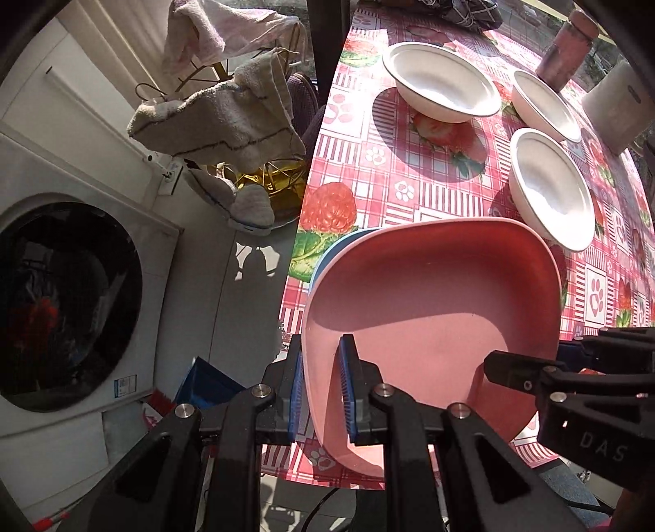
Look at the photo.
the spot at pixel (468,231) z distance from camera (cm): 10.2
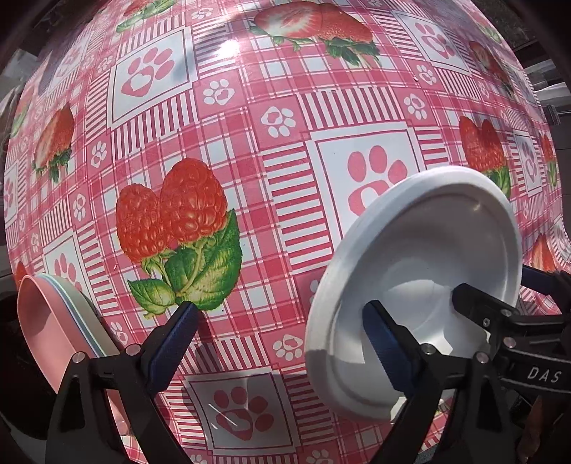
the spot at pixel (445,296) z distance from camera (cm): 10.7
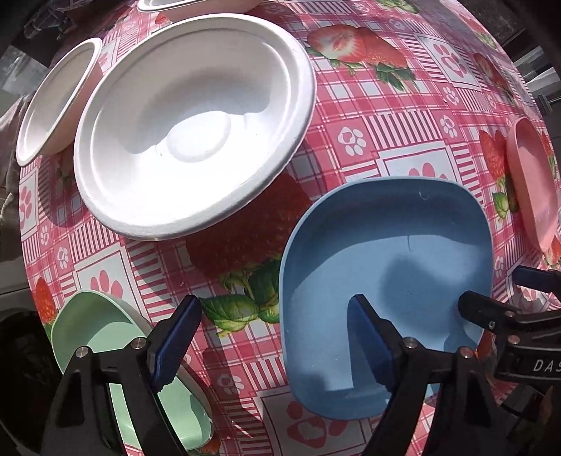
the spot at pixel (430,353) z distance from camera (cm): 6.4
